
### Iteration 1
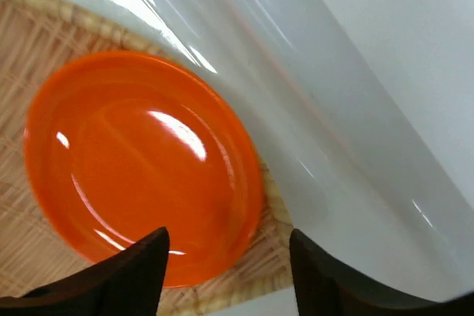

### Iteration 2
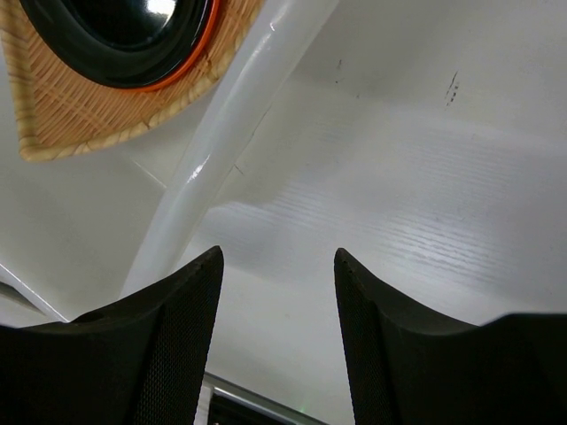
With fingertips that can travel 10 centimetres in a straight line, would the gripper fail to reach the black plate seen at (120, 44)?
yes
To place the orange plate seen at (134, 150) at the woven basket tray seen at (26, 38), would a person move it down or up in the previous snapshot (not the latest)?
up
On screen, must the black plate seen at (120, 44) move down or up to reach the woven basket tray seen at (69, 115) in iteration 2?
down
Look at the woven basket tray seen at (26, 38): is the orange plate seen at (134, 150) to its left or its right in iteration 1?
right
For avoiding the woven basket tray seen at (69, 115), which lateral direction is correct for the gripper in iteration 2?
right
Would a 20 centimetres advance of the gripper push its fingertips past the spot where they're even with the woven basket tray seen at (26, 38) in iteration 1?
yes
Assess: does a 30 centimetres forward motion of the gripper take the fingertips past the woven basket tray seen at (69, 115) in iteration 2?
yes
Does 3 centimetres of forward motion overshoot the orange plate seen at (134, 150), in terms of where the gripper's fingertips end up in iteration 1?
no
